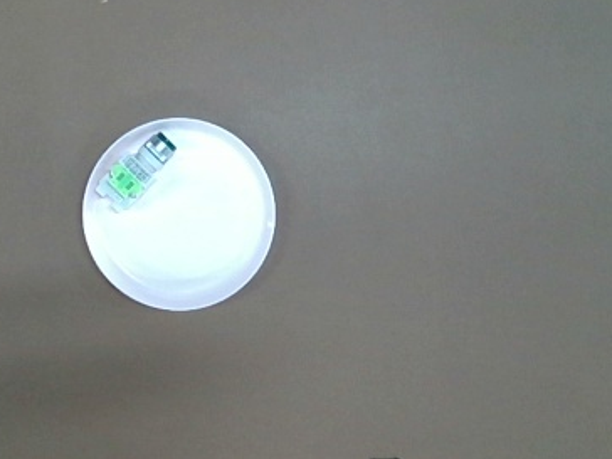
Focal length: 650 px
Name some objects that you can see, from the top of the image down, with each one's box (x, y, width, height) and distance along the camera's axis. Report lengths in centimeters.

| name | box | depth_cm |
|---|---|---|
| white round plate | [82, 118, 194, 193] | 64.0 |
| small clear vial | [98, 133, 79, 79] | 60.8 |

